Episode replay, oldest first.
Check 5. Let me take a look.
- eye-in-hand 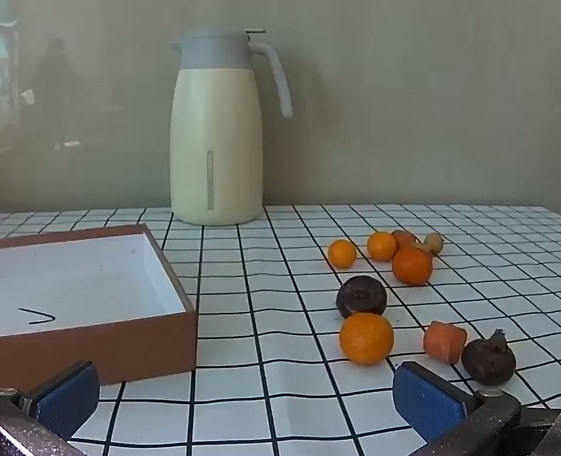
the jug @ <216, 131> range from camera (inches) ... 22.9
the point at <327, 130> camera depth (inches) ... 29.2
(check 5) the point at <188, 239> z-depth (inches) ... 22.3
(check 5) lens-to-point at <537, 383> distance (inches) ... 11.0
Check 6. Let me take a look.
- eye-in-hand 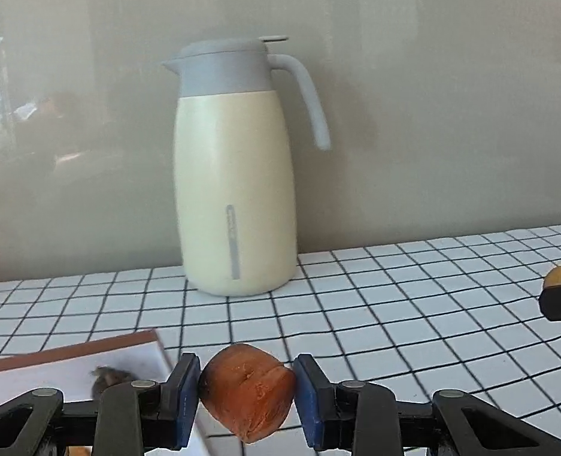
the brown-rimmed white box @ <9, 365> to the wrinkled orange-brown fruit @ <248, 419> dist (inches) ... 10.3
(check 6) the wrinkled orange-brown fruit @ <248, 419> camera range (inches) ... 4.9
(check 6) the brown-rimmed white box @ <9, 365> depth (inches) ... 11.4
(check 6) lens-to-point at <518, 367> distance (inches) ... 13.1
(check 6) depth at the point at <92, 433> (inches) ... 3.4
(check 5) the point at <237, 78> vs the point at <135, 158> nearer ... point at <237, 78>
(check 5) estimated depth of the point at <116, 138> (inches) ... 27.6
